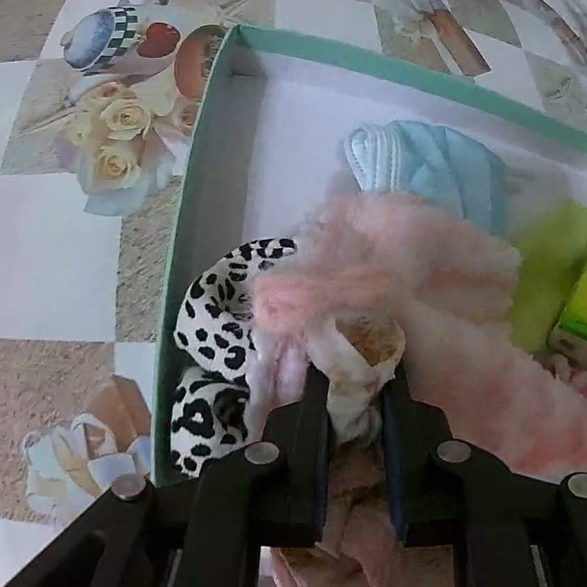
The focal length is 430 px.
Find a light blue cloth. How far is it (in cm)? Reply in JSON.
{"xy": [428, 172], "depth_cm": 17.1}
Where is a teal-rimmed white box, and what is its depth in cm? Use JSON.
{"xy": [205, 116], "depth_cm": 14.3}
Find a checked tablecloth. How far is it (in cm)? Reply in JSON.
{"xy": [1, 228], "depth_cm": 12.6}
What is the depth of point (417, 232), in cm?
13.6
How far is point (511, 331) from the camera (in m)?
0.165
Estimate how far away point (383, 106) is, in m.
0.202
